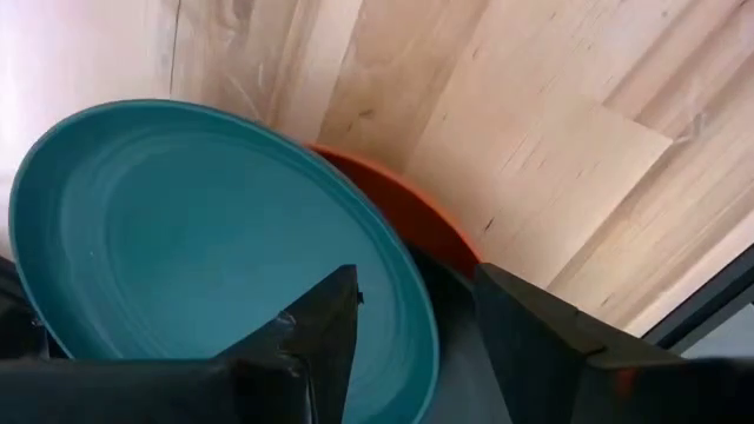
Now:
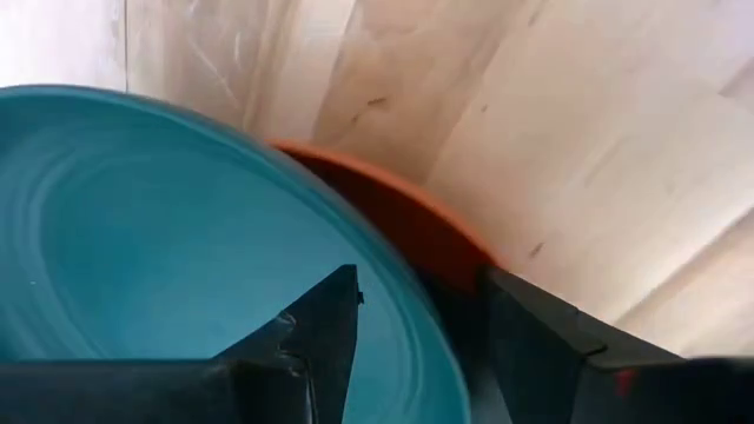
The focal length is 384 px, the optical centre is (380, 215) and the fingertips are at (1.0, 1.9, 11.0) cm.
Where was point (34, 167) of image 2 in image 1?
[109, 163]
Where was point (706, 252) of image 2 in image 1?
[609, 220]
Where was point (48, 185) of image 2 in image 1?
[117, 177]
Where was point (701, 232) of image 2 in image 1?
[604, 205]
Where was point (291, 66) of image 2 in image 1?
[301, 88]
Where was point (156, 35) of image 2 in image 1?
[197, 65]
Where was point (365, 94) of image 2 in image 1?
[357, 108]
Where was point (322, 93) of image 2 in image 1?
[325, 107]
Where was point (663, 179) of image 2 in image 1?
[573, 167]
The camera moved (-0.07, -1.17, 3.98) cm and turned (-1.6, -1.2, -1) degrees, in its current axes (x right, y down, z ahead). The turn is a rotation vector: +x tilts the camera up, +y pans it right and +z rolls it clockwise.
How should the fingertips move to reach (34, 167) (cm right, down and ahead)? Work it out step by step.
In image 1: (109, 163)
Lens distortion: small
Without the rotation = (109, 163) rotated by (1.6, 1.2, 1) degrees = (121, 148)
Disparity in x = 121 - 34 = 87 px
Pixels from centre = 121 - 380 = -259 px
Depth = (focal length * move right - pixels from centre * move ahead) / disparity = (384 * (-0.07) - (-259) * 3.98) / 87 = (-26.88 - (-1030.82)) / 87 = 1003.94 / 87 = 11.5 cm
Right of the camera ~ -10.5 cm
Down from the camera ~ -1.5 cm
From the fingertips = (right, down, depth) - fingertips = (-10.5, -1.5, 11.5) - (1.0, 1.9, 11.0) = (-11.5, -3.4, 0.5) cm
Between the fingers? no
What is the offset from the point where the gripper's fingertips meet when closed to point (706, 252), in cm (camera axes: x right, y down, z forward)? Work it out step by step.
In image 1: (609, 220)
Lens distortion: small
Without the rotation = (609, 220) rotated by (1.6, 1.2, 1) degrees = (620, 213)
Disparity in x = 620 - 706 = -86 px
Pixels from centre = 620 - 380 = 240 px
Depth = (focal length * move right - pixels from centre * move ahead) / disparity = (384 * (-0.07) - 240 * 3.98) / (-86) = (-26.88 - 955.2) / (-86) = -982.08 / (-86) = 11.4 cm
Right of the camera = (x - centre x) * depth / focal length = (706 - 380) * 11.4 / 384 = 9.7 cm
Down from the camera = (y - centre y) * depth / focal length = (252 - 215) * 11.4 / 384 = 1.1 cm
From the fingertips = (right, down, depth) - fingertips = (9.7, 1.1, 11.4) - (1.0, 1.9, 11.0) = (8.7, -0.8, 0.4) cm
Between the fingers? no
